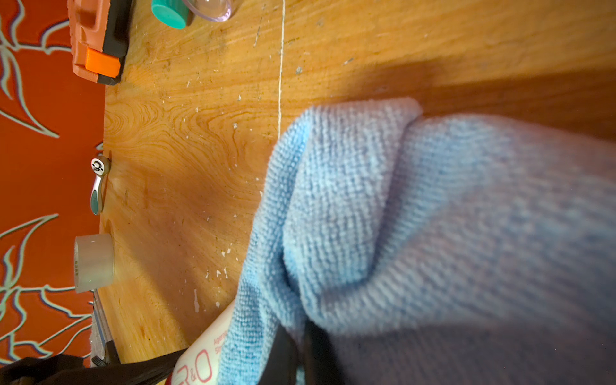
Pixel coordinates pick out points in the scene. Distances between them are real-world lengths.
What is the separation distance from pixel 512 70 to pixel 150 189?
0.335 metres

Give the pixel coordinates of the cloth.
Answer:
(432, 217)

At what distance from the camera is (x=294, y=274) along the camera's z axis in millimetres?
74

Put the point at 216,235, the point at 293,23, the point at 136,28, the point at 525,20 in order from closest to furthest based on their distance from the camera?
the point at 525,20 < the point at 293,23 < the point at 216,235 < the point at 136,28

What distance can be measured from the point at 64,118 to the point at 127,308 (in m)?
0.414

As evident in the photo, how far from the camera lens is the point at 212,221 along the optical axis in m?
0.178

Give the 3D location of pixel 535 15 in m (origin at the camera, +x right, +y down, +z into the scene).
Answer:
(0.069, -0.047, 0.064)

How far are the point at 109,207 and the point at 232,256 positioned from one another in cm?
43.8

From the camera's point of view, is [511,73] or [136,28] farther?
[136,28]

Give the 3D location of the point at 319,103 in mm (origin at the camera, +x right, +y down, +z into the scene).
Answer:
(10, -41, 112)

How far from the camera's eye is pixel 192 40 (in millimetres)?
205

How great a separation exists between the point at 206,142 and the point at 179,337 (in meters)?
0.184

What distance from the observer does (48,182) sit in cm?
46.4

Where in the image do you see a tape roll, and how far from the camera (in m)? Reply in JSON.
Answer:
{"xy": [94, 262], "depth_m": 0.383}

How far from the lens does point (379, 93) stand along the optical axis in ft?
0.303

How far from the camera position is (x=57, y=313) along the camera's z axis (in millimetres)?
512

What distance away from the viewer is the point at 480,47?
72mm

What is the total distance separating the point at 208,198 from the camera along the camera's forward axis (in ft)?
0.597

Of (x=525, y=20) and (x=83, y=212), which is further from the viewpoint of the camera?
(x=83, y=212)
